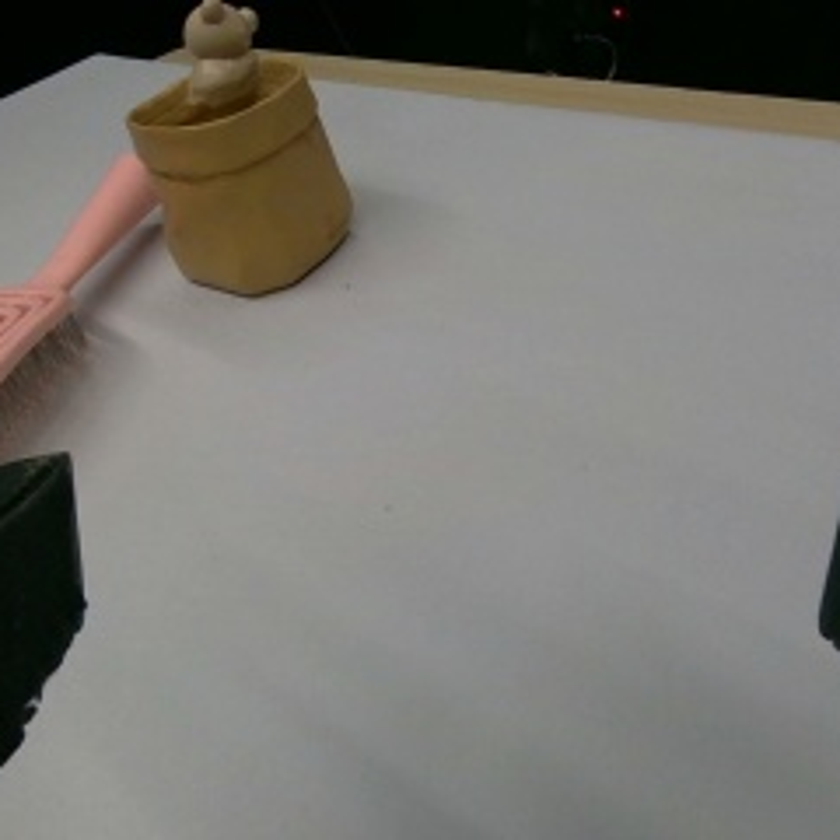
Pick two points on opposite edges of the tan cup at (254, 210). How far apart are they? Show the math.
Physical span ≈ 7.4 cm
Endpoints: (221, 112), (280, 284)
Apparent span = √((280 − 221)² + (284 − 112)²) = 182 px
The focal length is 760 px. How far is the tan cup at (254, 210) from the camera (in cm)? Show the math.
Distance = focal length × physical span / apparent span = 760 × 7.4 / 182 = 30.9 cm
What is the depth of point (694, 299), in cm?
28.3
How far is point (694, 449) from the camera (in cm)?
22.9
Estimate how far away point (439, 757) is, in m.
0.174
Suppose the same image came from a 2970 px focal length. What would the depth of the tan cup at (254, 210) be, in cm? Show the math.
Distance = focal length × physical span / apparent span = 2970 × 7.4 / 182 = 120.8 cm
